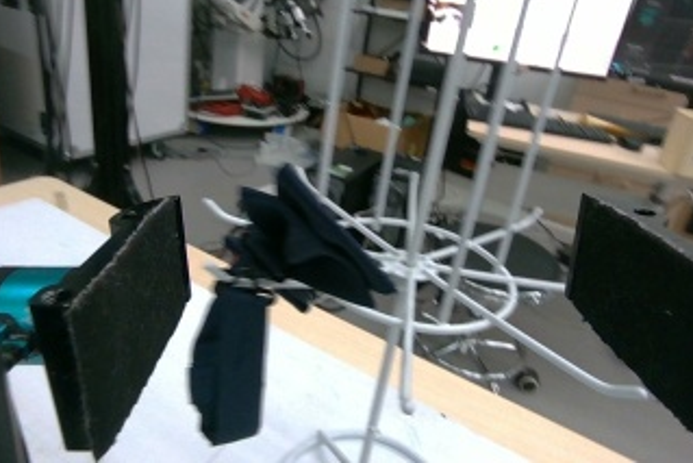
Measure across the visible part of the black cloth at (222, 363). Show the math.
Real size ~ 2.8 cm
Endpoints: (195, 361), (264, 368)
Size in the image = sqrt((264 - 195)**2 + (368 - 361)**2) = 69 px
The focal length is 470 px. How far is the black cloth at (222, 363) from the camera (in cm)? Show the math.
Distance from the camera = focal length * real size / size in the image = 470 * 2.8 / 69 = 19.1 cm
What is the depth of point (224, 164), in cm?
256.4
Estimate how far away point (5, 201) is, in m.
0.656
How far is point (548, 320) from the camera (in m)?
1.634
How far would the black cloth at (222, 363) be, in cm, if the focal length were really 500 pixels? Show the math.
Distance from the camera = focal length * real size / size in the image = 500 * 2.8 / 69 = 20.3 cm
